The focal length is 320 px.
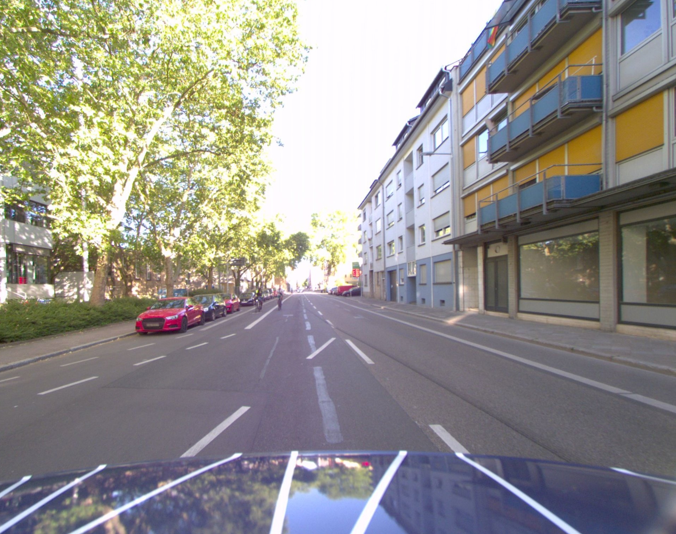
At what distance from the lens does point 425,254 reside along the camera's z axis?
23.1m

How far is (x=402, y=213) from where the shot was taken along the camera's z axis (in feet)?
93.8

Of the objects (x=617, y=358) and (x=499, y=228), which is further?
(x=499, y=228)

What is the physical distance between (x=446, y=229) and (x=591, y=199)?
433 inches

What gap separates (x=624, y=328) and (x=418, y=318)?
352 inches

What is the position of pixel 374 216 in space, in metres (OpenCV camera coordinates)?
(3.88, -5.67, 38.50)

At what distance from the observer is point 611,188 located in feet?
33.3

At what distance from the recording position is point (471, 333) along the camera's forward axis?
12362 millimetres

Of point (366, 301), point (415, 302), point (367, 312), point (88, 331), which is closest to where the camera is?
point (88, 331)

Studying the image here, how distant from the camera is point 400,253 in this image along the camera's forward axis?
28.7m

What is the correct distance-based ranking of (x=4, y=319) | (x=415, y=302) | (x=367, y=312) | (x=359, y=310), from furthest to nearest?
(x=415, y=302), (x=359, y=310), (x=367, y=312), (x=4, y=319)

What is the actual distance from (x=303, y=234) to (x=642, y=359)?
42.6 metres

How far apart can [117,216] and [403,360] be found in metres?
14.2

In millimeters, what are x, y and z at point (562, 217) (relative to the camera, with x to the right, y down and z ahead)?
(6701, -1444, 10960)

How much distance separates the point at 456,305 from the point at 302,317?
8.37 meters

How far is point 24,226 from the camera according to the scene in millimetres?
22280

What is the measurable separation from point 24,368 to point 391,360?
8.74 meters

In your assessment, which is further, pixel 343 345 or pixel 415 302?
pixel 415 302

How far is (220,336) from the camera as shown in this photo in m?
11.1

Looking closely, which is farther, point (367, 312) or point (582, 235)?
point (367, 312)

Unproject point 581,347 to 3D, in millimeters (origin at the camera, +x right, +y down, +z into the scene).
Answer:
(5987, 2055, 8791)

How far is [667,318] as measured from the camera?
28.7 ft

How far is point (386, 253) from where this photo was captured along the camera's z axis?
109ft
